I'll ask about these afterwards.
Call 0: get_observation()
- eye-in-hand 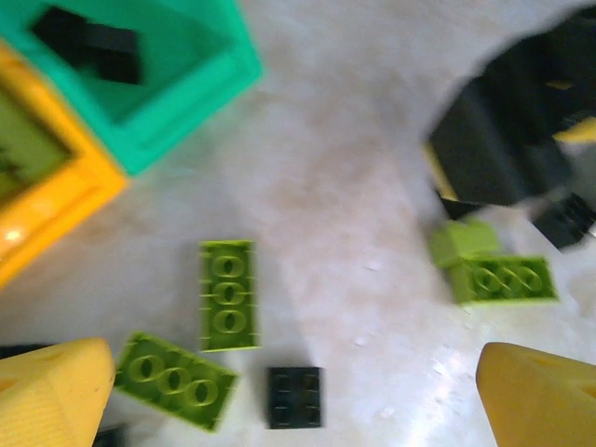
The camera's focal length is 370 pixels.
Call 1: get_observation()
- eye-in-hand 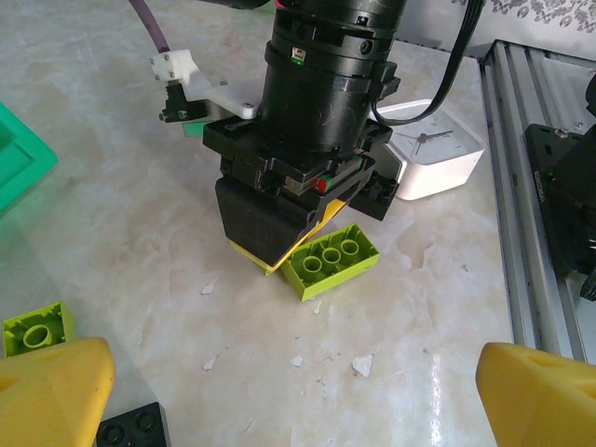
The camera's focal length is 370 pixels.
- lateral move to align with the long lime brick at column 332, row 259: 28 millimetres to the right
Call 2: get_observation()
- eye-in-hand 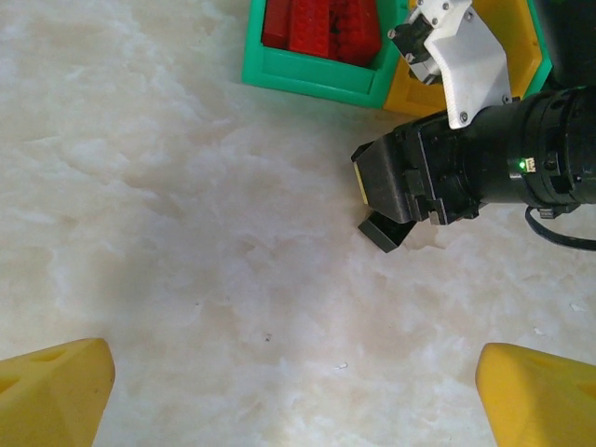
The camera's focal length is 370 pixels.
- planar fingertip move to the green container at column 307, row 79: 10 millimetres to the right; 49 millimetres up
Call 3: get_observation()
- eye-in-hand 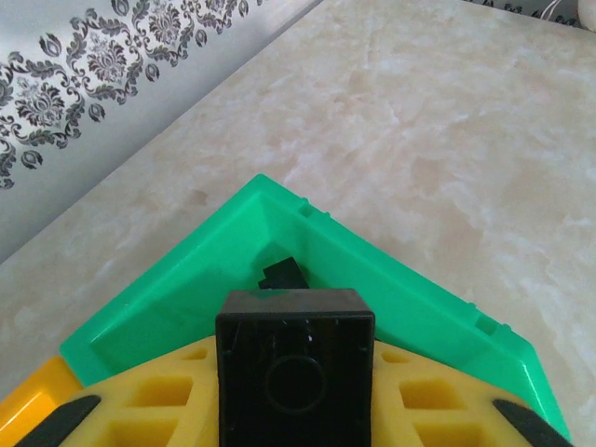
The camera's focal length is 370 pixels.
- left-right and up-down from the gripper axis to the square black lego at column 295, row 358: 0 millimetres to the right; 19 millimetres up
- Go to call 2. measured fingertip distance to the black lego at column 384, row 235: 197 millimetres
